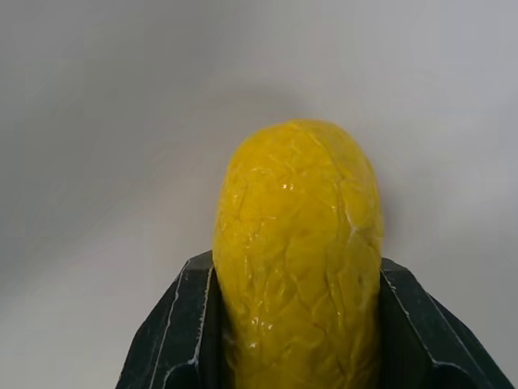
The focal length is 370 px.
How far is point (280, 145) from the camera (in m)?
0.07
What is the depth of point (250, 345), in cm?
6.6
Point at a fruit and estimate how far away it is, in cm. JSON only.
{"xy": [300, 227], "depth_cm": 6.5}
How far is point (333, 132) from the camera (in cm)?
7.6
